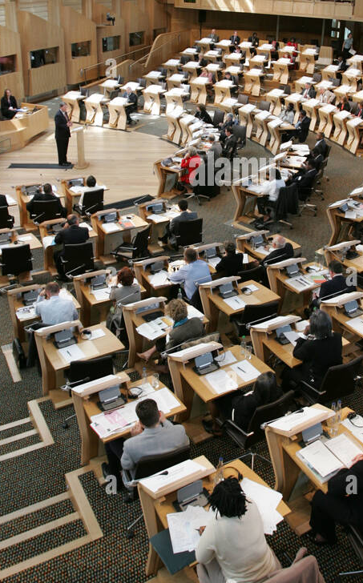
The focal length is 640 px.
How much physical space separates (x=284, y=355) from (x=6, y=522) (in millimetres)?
3086

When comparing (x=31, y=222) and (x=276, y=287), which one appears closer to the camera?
(x=276, y=287)

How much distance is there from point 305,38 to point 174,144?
585 inches

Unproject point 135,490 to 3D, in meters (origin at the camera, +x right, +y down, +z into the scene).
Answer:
(-0.40, 1.76, 6.05)

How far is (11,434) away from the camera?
23.2 ft

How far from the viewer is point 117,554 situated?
5592 millimetres

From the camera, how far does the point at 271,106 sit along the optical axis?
791 inches

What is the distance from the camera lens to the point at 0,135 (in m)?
16.5

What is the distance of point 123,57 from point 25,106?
1010 cm

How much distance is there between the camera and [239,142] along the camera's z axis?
602 inches

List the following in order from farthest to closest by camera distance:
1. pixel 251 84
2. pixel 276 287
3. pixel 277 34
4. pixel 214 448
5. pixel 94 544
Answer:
pixel 277 34
pixel 251 84
pixel 276 287
pixel 214 448
pixel 94 544

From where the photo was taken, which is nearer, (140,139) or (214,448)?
(214,448)

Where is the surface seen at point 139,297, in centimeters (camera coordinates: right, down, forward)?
(-52, 5, 811)

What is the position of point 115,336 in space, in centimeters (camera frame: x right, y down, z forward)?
(-72, 48, 733)

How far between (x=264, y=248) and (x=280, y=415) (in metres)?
3.95

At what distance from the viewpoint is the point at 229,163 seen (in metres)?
14.0

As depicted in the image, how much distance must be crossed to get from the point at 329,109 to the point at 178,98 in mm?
5120

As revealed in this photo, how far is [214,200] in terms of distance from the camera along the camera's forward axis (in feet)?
45.7

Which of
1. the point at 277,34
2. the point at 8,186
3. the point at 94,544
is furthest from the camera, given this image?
the point at 277,34

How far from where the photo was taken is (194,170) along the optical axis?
1331 centimetres

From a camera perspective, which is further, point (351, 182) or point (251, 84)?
point (251, 84)

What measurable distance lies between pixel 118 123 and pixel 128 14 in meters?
10.1

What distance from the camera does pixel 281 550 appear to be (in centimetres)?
557
